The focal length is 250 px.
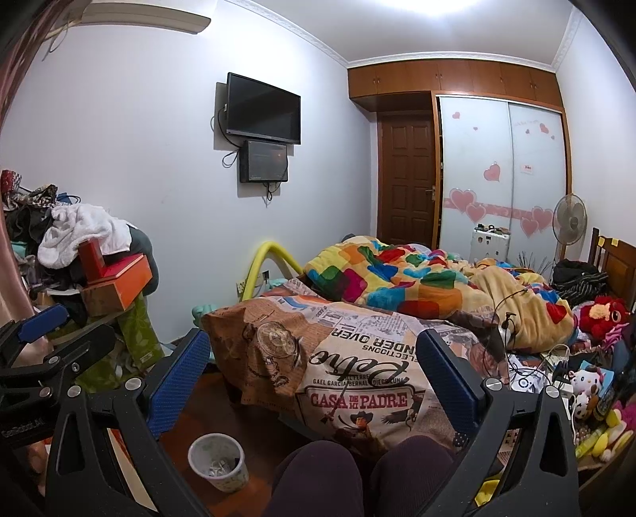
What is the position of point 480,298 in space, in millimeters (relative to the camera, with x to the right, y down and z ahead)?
(662, 136, 780)

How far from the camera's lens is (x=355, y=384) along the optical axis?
569 millimetres

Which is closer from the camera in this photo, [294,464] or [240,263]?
[294,464]

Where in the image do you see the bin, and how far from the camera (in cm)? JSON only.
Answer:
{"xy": [217, 461], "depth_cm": 62.7}

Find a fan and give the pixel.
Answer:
(569, 218)

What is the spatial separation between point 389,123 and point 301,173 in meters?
1.81

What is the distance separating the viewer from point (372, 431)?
1.547 feet

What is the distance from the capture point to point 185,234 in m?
1.25

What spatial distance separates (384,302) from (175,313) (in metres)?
1.14

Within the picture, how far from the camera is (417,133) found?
8.565ft

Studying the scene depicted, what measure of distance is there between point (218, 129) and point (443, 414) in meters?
1.67

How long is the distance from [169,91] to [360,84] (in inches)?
86.53

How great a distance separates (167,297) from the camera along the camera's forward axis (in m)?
1.21

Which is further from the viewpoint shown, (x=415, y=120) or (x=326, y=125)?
(x=415, y=120)

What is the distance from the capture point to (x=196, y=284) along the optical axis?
4.445ft

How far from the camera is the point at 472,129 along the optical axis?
5.799 ft

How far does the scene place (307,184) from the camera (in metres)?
2.04

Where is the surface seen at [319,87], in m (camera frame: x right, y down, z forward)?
(0.093, -1.699, 1.937)

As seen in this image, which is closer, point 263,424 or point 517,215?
point 263,424
